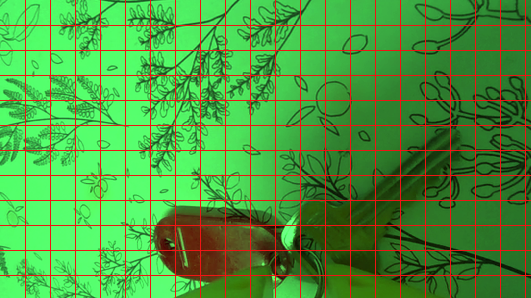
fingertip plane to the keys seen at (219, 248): 0.6 inches
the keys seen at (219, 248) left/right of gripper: left
